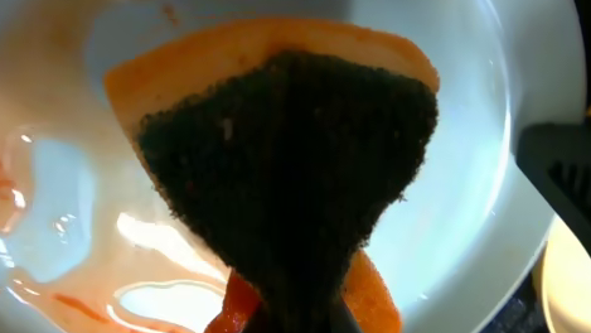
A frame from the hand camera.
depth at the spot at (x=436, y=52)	12.3 centimetres
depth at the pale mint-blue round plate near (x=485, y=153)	14.5 centimetres
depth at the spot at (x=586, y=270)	18.3 centimetres
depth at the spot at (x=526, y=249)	15.6 centimetres
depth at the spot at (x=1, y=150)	10.3 centimetres
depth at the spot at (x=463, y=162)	14.4 centimetres
